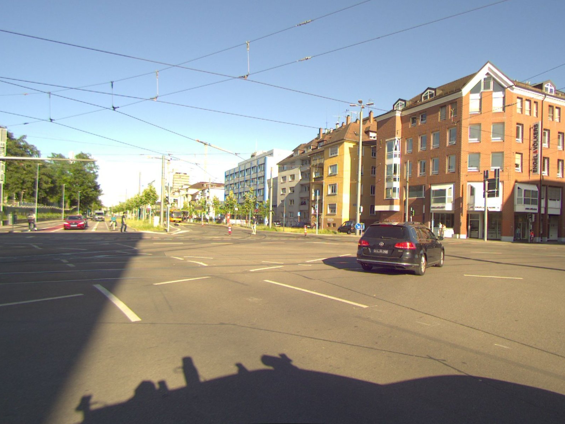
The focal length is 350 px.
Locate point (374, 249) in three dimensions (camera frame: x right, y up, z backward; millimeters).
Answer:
(2440, -953, -9145)

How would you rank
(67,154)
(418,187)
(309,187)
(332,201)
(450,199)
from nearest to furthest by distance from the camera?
(67,154), (450,199), (418,187), (332,201), (309,187)

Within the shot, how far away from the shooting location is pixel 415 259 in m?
9.28

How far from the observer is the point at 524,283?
8.35 meters

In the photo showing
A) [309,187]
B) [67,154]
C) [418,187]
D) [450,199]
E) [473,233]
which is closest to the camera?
[67,154]

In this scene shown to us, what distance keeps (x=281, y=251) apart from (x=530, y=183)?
39.7 m

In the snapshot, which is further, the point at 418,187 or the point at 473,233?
the point at 418,187

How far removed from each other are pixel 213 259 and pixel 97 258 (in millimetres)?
3495

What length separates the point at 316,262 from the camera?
1154 cm

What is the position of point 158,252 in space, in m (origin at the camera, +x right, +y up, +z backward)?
(-4.61, -1.44, -12.98)

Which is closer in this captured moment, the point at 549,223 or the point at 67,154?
the point at 67,154

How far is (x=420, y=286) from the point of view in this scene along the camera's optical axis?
7798 millimetres

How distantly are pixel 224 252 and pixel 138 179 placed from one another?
2460 inches

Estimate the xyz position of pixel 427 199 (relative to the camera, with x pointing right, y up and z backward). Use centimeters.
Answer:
(1887, 159, -4486)

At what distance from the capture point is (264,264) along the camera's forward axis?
10.7 m

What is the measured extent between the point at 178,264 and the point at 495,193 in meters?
37.2

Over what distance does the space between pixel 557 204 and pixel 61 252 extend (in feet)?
172

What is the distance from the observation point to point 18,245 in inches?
522

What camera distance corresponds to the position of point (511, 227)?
145 feet

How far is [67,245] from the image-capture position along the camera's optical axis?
46.4 ft

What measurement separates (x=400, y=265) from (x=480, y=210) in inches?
1587

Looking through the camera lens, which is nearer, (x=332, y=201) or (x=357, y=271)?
(x=357, y=271)

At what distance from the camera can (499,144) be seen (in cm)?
3957
